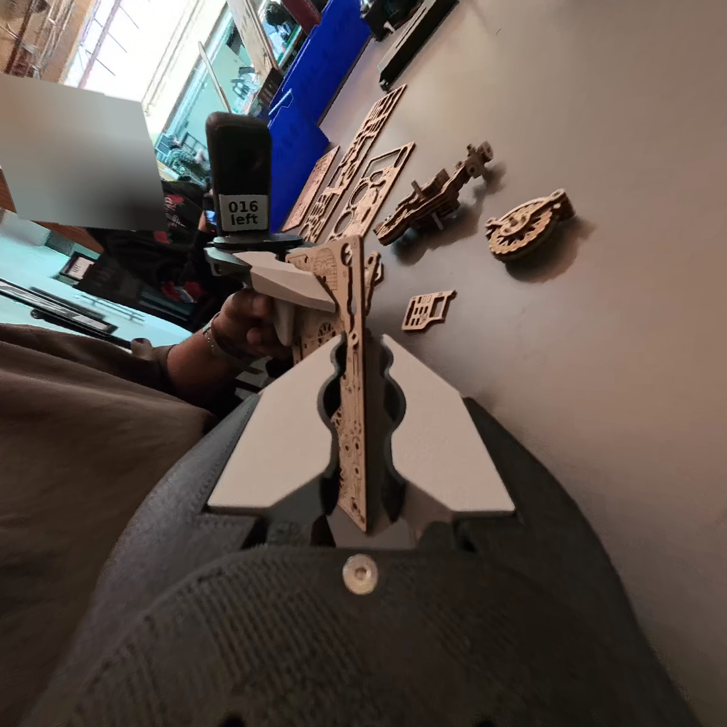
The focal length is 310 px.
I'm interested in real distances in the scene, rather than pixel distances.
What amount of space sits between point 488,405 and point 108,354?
1.280 ft

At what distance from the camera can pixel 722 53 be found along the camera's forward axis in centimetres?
14.3

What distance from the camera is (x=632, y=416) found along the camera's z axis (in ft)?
0.378

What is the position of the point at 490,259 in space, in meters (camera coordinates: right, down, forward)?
(0.082, -0.067, 0.196)

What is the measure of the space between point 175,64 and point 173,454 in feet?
22.572

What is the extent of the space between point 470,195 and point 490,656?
10.44 inches

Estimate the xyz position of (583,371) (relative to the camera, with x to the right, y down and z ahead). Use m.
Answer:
(0.096, 0.003, 0.133)

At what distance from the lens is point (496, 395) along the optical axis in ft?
0.516

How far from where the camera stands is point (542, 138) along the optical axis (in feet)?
0.669

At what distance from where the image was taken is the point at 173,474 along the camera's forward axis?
7.0cm

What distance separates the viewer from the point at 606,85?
184 mm

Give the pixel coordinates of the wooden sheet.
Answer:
(351, 299)

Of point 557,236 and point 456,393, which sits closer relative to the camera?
point 456,393

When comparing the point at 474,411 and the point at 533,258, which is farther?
the point at 533,258

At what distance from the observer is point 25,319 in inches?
134.93

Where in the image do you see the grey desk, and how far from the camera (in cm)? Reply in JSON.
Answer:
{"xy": [590, 373], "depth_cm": 13.1}

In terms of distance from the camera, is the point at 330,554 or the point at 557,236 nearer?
the point at 330,554

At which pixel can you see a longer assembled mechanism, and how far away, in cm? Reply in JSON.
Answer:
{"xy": [432, 200], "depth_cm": 22.2}

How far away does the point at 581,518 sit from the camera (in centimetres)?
6.2

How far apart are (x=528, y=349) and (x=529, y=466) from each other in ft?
0.323
